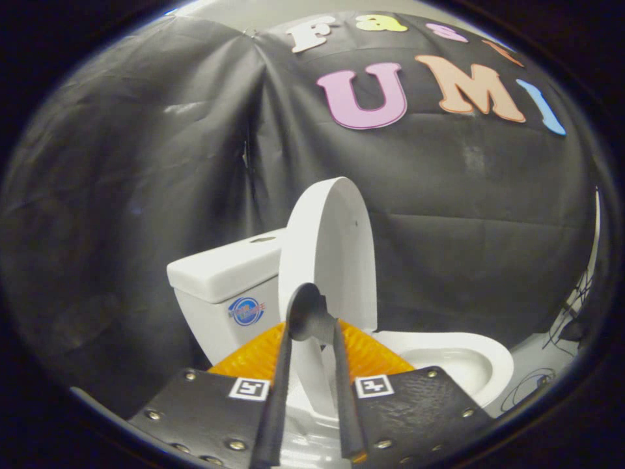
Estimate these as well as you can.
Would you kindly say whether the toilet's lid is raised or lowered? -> Raised
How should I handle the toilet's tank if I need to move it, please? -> Please support it from below with both sides held firmly, and avoid knocking its hard edges.
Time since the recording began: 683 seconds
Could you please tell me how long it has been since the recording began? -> It has been 683 seconds since the recording began.
Say how much deeper the point at (321,126) sits than the tank at (223,273). -> 19.5 inches
what is distance of the bowl at (465,358) to the camera -> 11.7 inches
What distance is the point at (195,208) from the camera at? -> 20.1 inches
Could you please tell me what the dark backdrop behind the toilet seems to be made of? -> Thin fabric or sheeting
